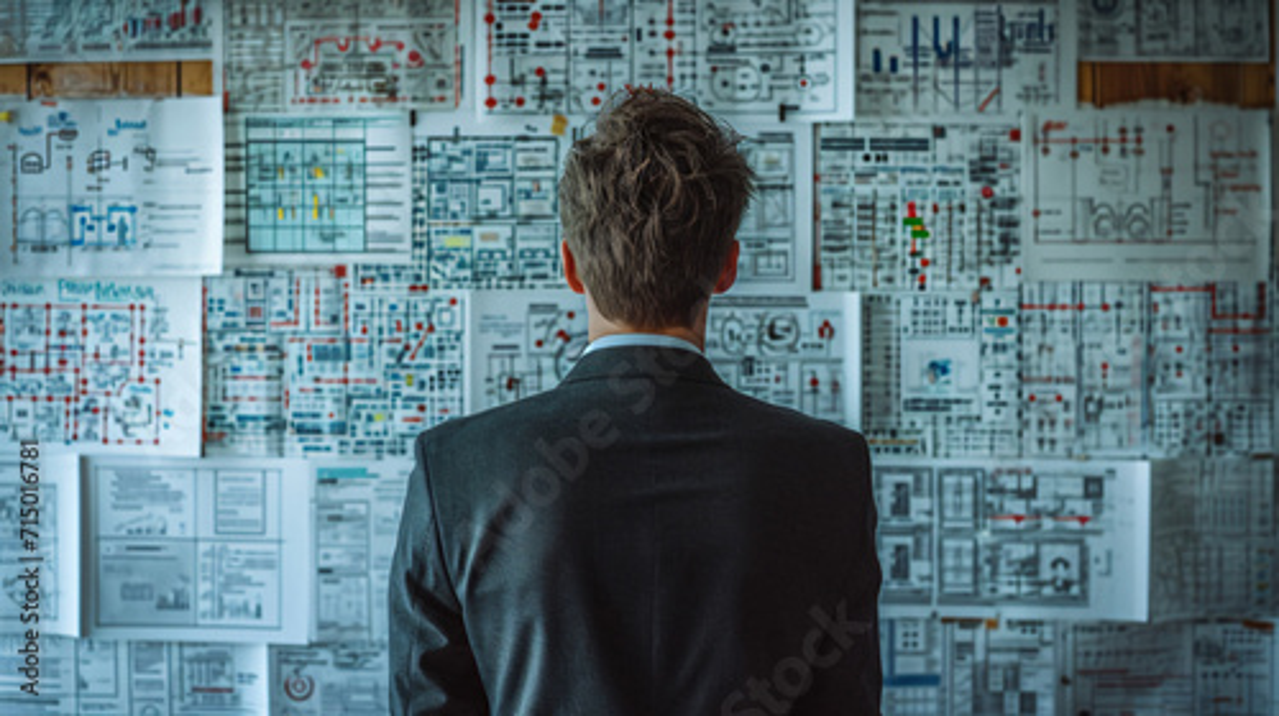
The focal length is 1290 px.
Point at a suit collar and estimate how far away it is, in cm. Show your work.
Pixel: (643, 364)
Endpoints: (574, 366), (714, 369)
Apparent span = sqrt((714 - 574)^2 + (369 - 366)^2) = 140 px
Actual span: about 15.1 cm
Distance from the camera = focal length * actual span / apparent span = 1290 * 15.1 / 140 = 139.1 cm
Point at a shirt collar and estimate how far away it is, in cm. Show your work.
Pixel: (640, 341)
Endpoints: (587, 346), (699, 351)
Apparent span = sqrt((699 - 587)^2 + (351 - 346)^2) = 112 px
Actual span: about 12.2 cm
Distance from the camera = focal length * actual span / apparent span = 1290 * 12.2 / 112 = 140.5 cm
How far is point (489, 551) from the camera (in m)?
1.380
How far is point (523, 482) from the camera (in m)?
1.363
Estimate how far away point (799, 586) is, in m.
1.375
